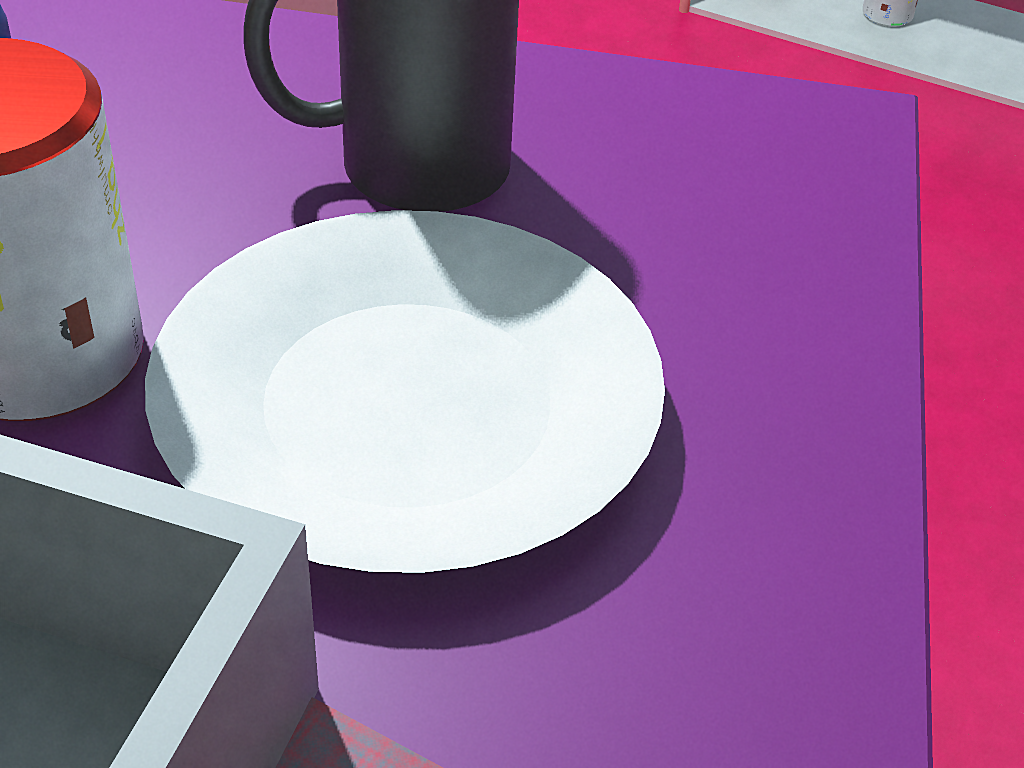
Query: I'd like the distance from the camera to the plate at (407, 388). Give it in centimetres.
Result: 52.5
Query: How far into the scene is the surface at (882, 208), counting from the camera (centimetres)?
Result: 61.9
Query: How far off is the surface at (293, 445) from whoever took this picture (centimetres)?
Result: 50.3
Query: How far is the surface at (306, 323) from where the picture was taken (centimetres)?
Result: 54.5
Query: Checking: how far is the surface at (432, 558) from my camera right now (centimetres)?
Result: 45.4
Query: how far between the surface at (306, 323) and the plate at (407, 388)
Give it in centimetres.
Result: 4.9
